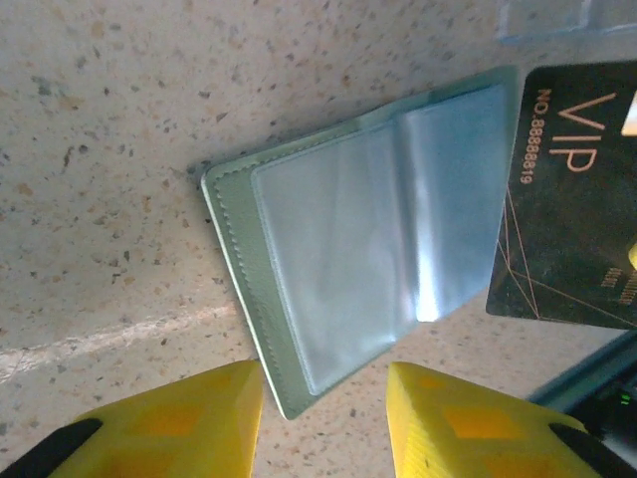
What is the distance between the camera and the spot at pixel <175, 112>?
Estimated at 111 millimetres.
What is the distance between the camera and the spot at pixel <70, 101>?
Estimated at 97 millimetres.
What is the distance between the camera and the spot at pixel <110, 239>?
Estimated at 110 millimetres.
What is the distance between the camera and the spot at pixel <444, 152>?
Estimated at 156 millimetres.
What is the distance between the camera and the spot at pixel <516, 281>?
Estimated at 120 millimetres.
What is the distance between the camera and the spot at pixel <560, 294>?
Estimated at 118 millimetres.
